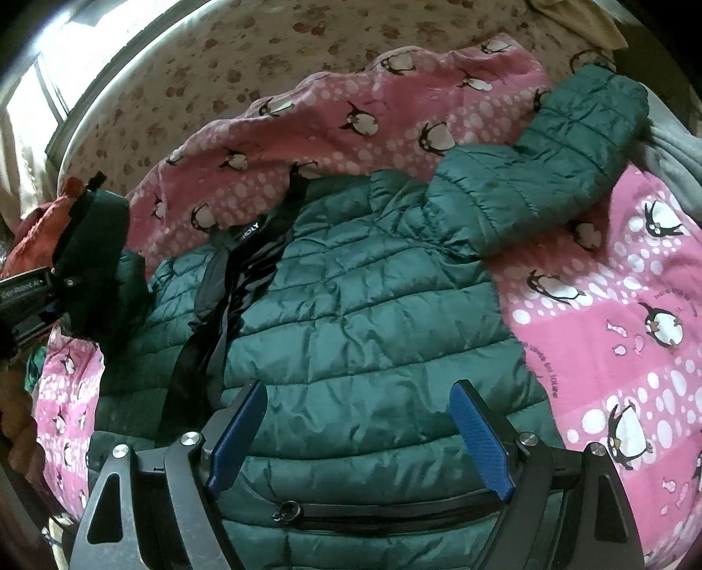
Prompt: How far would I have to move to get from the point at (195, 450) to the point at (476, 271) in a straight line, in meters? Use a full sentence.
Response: The Euclidean distance from the point at (195, 450) to the point at (476, 271) measures 0.187 meters.

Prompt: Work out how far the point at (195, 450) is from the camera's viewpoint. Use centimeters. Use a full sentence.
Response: The estimated depth of the point at (195, 450) from the camera is 6.4 centimeters.

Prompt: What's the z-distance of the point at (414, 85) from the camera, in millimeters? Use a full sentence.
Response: The point at (414, 85) appears at a camera distance of 266 millimeters.

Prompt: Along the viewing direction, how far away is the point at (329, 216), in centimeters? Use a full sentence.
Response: Seen from the camera, the point at (329, 216) lies at a depth of 30.8 centimeters.

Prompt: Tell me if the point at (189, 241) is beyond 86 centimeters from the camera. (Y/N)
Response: N.

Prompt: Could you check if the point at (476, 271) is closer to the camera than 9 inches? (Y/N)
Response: Y.

